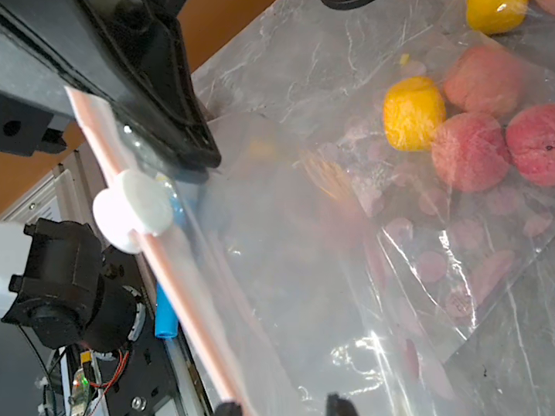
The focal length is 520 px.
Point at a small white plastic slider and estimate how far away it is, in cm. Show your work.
Pixel: (131, 206)
Edges: (109, 179), (150, 233)
Span in pixels = √((150 − 109)² + (233 − 179)²) = 68 px
Real span ≈ 1.6 cm
Depth = focal length × real span / span in pixels = 520 × 1.6 / 68 = 12.2 cm
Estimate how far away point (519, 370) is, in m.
0.37
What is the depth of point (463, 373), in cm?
38.3
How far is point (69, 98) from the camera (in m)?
0.15
